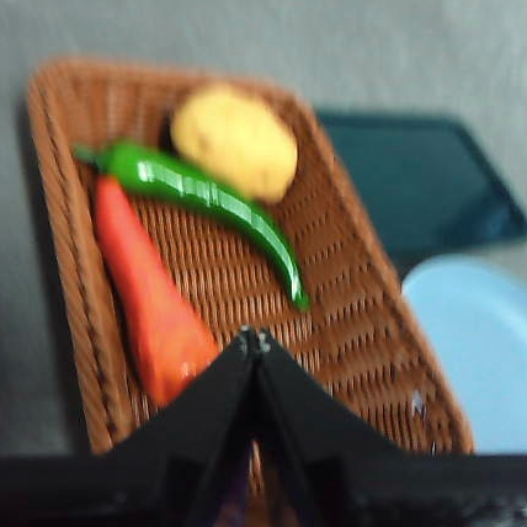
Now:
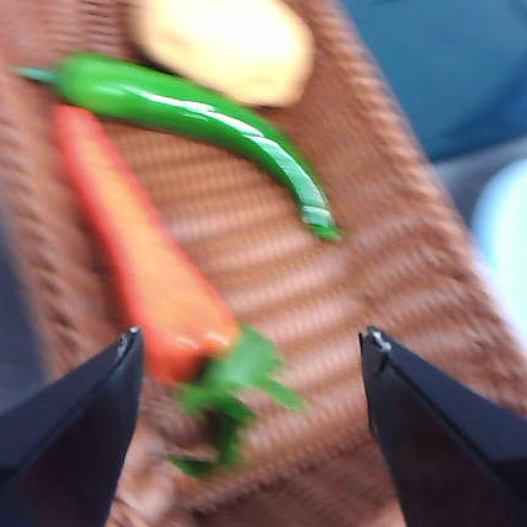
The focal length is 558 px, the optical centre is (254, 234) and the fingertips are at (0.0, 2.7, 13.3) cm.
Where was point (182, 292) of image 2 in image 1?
[180, 328]
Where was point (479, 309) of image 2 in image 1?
[423, 371]
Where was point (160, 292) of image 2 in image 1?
[163, 326]
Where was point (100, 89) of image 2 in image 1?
[133, 169]
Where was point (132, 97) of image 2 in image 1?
[158, 179]
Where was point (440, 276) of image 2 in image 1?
[392, 344]
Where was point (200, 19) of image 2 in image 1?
[220, 129]
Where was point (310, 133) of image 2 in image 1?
[293, 223]
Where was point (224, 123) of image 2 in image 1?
[227, 207]
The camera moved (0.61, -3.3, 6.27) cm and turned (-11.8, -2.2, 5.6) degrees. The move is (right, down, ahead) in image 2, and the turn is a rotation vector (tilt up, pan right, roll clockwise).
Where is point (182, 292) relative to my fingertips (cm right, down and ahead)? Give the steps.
Match in image 1: (180, 328)
Lens distortion: small
With the camera's turn undone = (180, 328) rotated by (11.8, 2.2, -5.6) degrees = (206, 218)
Disparity in y = 218 - 292 = -74 px
Pixels from centre = 218 - 234 = -16 px
Depth = (focal length * move down - pixels from centre * move ahead) / disparity = (558 * (-3.3) - (-16) * 6.27) / (-74) = (-1841.4 - (-100.32)) / (-74) = -1741.08 / (-74) = 23.5 cm
Right of the camera = (x - centre x) * depth / focal length = (182 - 254) * 23.5 / 558 = -3.0 cm
Down from the camera = (y - centre y) * depth / focal length = (292 - 234) * 23.5 / 558 = 2.4 cm
From the fingertips = (right, down, depth) - fingertips = (-3.0, 2.4, 23.5) - (0.0, 2.7, 13.3) = (-3.0, -0.3, 10.2) cm
Between the fingers? no
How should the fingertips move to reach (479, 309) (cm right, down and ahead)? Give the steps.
Match in image 1: (423, 371)
Lens distortion: small
With the camera's turn undone = (423, 371) rotated by (11.8, 2.2, -5.6) degrees = (449, 237)
Disparity in y = 237 - 309 = -72 px
Pixels from centre = 237 - 234 = 3 px
Depth = (focal length * move down - pixels from centre * move ahead) / disparity = (558 * (-3.3) - 3 * 6.27) / (-72) = (-1841.4 - 18.81) / (-72) = -1860.21 / (-72) = 25.8 cm
Right of the camera = (x - centre x) * depth / focal length = (479 - 254) * 25.8 / 558 = 10.4 cm
Down from the camera = (y - centre y) * depth / focal length = (309 - 234) * 25.8 / 558 = 3.5 cm
From the fingertips = (right, down, depth) - fingertips = (10.4, 3.5, 25.8) - (0.0, 2.7, 13.3) = (10.4, 0.8, 12.5) cm
Between the fingers? no
